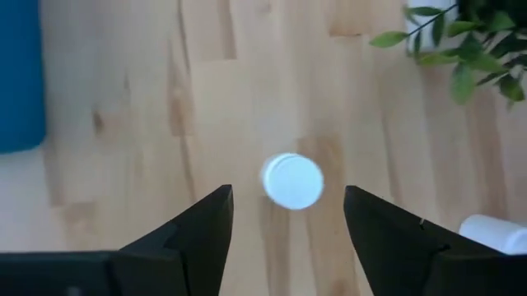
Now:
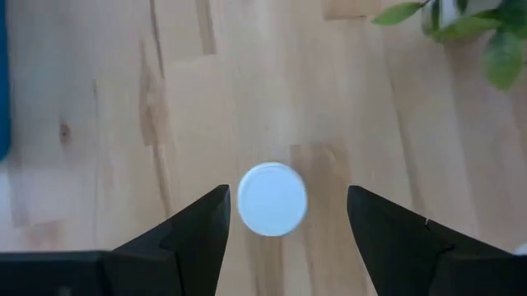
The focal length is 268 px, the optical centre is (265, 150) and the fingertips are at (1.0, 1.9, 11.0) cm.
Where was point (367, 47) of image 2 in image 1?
[361, 61]
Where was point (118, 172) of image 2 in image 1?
[148, 158]
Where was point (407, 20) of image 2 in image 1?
[395, 46]
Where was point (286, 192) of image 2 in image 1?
[304, 179]
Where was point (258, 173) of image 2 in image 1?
[284, 161]
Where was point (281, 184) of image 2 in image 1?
[301, 172]
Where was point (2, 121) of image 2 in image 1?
[38, 107]
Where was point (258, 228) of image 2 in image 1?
[285, 202]
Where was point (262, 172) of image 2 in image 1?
[288, 160]
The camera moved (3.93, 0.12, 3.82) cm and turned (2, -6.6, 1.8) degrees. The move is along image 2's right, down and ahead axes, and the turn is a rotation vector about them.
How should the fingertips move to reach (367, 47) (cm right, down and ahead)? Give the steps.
Same point in image 1: (361, 61)
Lens distortion: small
With the camera's turn undone = (361, 61) rotated by (-2, 6.6, -1.8) degrees = (393, 64)
Disparity in x = 393 - 367 = 26 px
Pixels from centre = 393 - 265 = 128 px
Depth = (focal length * move right - pixels from centre * move ahead) / disparity = (268 * 3.93 - 128 * 3.82) / 26 = (1053.24 - 488.96) / 26 = 564.28 / 26 = 21.7 cm
Right of the camera = (x - centre x) * depth / focal length = (367 - 265) * 21.7 / 268 = 8.3 cm
Down from the camera = (y - centre y) * depth / focal length = (47 - 150) * 21.7 / 268 = -8.3 cm
Offset = (right, down, depth) - fingertips = (8.3, -8.3, 21.7) - (1.0, 1.9, 11.0) = (7.3, -10.2, 10.7) cm
If I closed now, would that point be between the fingertips? no
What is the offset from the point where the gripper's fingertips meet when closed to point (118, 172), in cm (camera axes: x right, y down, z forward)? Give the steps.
Same point in image 1: (148, 158)
Lens distortion: small
With the camera's turn undone = (148, 158) rotated by (-2, 6.6, -1.8) degrees = (183, 170)
Disparity in x = 183 - 118 = 65 px
Pixels from centre = 183 - 265 = -82 px
Depth = (focal length * move right - pixels from centre * move ahead) / disparity = (268 * 3.93 - (-82) * 3.82) / 65 = (1053.24 - (-313.24)) / 65 = 1366.48 / 65 = 21.0 cm
Right of the camera = (x - centre x) * depth / focal length = (118 - 265) * 21.0 / 268 = -11.5 cm
Down from the camera = (y - centre y) * depth / focal length = (172 - 150) * 21.0 / 268 = 1.7 cm
Offset = (right, down, depth) - fingertips = (-11.5, 1.7, 21.0) - (1.0, 1.9, 11.0) = (-12.5, -0.2, 10.0) cm
If I closed now, would that point be between the fingertips? no
